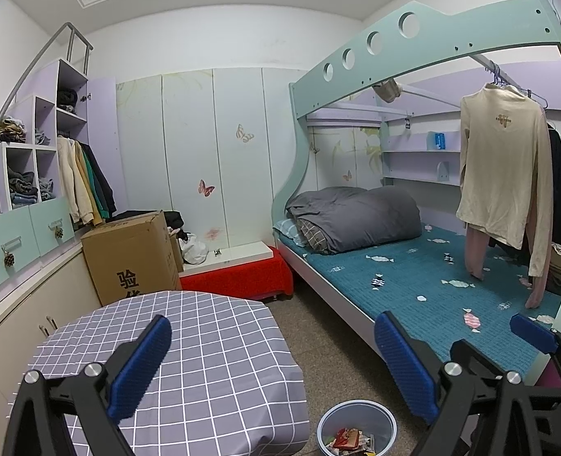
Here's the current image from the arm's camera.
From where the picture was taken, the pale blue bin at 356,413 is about 0.66 m away.
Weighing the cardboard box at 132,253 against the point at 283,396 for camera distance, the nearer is the point at 283,396.
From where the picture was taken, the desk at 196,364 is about 0.36 m away.
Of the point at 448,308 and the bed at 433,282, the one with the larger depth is the bed at 433,282.
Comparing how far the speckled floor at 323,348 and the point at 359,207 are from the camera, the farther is the point at 359,207.
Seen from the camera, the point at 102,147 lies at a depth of 1.44 m.
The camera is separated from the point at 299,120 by 1.93 m.
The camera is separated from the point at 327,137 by 2.06 m.
